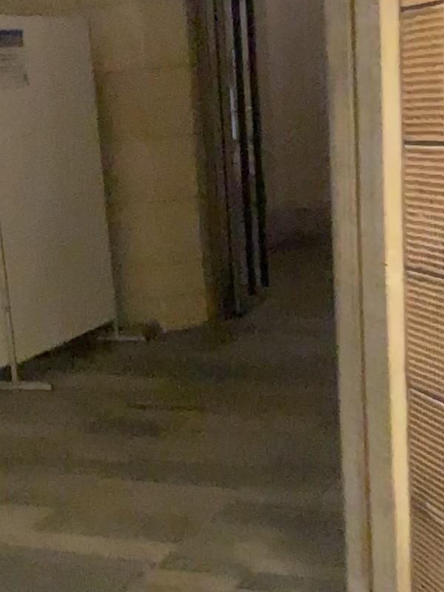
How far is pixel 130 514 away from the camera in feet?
13.8

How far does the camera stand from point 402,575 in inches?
104

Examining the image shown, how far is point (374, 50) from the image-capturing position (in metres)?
2.51

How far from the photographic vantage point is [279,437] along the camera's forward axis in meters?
4.98

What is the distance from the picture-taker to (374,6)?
2499 millimetres
